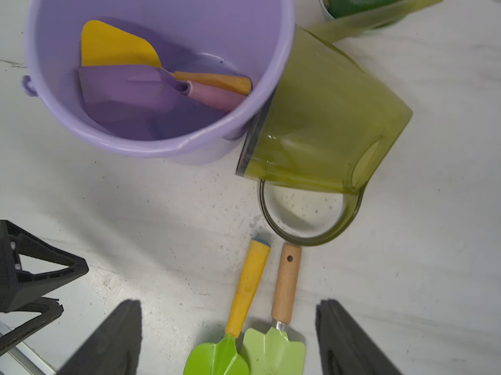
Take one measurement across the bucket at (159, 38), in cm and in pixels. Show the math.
True size ≈ 20.6 cm
Edge pixels: (24, 32), (291, 44)
Size in the image = √((291 − 24)² + (44 − 32)²) = 267 px
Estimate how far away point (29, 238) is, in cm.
22.5
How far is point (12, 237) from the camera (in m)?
0.208
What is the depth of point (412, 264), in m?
0.328
